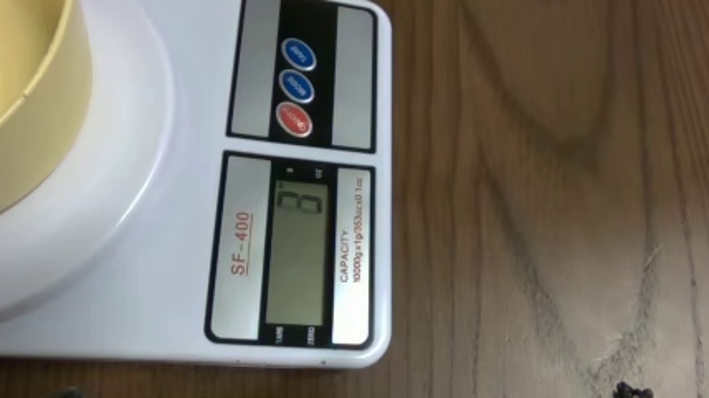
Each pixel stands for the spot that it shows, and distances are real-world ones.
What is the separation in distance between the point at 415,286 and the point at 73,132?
5.00 inches

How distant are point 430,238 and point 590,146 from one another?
0.086 metres

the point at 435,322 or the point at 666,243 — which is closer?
the point at 435,322

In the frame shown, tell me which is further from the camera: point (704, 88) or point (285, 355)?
point (704, 88)

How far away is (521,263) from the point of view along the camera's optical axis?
21.2 centimetres

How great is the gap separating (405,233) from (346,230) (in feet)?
0.099

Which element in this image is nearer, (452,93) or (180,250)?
(180,250)

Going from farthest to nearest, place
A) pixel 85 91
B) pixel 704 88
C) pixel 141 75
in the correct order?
pixel 704 88 > pixel 141 75 > pixel 85 91

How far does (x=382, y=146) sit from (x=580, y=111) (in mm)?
98

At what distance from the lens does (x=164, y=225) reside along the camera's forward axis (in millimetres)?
180

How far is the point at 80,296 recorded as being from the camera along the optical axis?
0.167 m

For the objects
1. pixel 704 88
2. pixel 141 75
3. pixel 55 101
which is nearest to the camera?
pixel 55 101

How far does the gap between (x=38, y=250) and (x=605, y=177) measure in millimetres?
216

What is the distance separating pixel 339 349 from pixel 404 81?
4.82 inches

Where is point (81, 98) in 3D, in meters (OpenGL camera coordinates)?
(-0.080, 0.029, -0.160)

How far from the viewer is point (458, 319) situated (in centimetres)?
20.0

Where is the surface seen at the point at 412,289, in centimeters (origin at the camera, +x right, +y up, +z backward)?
(2.2, -3.5, -20.4)

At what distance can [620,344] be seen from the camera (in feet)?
0.664

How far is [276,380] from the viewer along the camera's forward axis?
186mm

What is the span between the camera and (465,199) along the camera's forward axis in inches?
8.67

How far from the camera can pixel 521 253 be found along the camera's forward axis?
21.3cm

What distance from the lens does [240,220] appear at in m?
0.186

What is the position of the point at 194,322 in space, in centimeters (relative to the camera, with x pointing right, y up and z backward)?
(-5.1, -4.0, -17.0)
